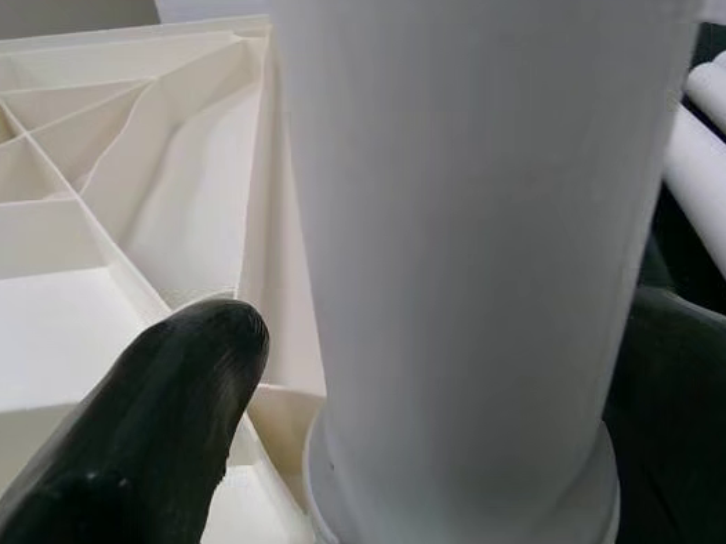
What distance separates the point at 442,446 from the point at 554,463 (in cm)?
1.3

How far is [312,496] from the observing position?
2.99 inches

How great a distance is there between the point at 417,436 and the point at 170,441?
28 mm

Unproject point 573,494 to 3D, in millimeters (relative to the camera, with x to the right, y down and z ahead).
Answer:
(24, 25, 63)

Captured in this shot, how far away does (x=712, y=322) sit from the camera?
6.6cm

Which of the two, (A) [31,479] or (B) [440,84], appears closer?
(B) [440,84]

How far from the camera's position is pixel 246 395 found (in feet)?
0.28

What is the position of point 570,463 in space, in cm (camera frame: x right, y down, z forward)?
(2.3, 2.1, 6.1)

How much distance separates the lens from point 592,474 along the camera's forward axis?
0.213 ft

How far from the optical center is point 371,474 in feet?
0.21

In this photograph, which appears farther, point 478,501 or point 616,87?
point 478,501

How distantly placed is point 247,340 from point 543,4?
0.223 ft

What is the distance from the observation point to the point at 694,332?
65 millimetres

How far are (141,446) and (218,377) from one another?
0.02 meters

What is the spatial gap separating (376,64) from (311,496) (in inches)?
2.38

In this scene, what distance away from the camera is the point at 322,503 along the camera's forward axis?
0.240 feet

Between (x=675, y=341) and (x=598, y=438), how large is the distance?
0.050 ft

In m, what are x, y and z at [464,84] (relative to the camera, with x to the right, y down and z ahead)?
(0.006, -0.012, 0.034)

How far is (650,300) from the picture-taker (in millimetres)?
75

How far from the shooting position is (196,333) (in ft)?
0.26

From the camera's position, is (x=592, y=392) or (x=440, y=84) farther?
(x=592, y=392)
